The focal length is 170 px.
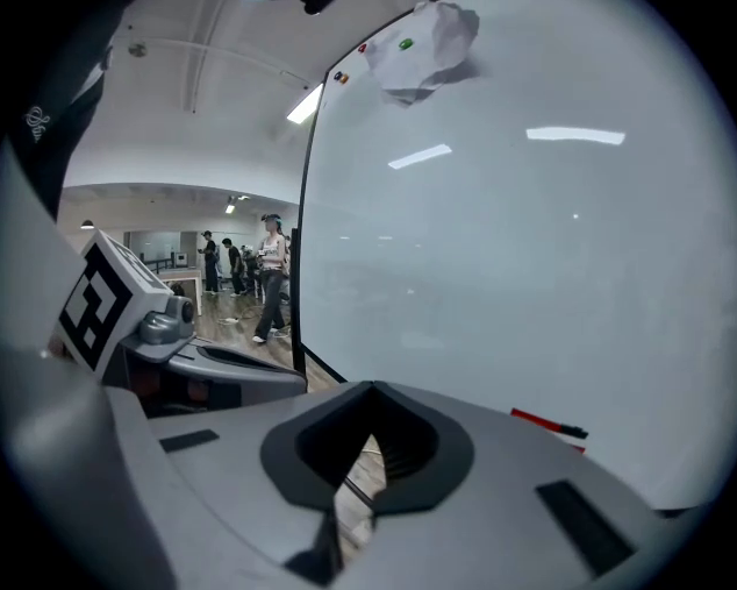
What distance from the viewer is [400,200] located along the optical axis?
0.213 m

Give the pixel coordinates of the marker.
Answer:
(549, 425)

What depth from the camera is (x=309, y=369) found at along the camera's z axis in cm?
166.0

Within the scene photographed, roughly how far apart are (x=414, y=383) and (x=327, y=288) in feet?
0.784

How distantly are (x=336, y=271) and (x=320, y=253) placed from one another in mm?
72

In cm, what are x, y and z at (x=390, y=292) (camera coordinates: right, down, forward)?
(3.0, -0.3, 24.0)

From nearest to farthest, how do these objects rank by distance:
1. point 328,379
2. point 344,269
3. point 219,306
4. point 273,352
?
point 344,269 → point 328,379 → point 273,352 → point 219,306

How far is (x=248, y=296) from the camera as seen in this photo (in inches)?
158.40

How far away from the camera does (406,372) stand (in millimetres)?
231

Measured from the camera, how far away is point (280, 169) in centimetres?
253.6

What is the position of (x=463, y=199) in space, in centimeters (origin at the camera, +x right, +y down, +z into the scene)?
(9.9, -10.1, 15.8)

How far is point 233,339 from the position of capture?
6.474ft

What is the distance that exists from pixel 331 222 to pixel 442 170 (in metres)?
0.220

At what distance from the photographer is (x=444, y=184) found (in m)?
0.170

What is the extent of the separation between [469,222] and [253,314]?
3.563 meters

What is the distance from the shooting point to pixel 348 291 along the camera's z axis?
1.000 feet

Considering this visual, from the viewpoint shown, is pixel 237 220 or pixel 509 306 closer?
pixel 509 306
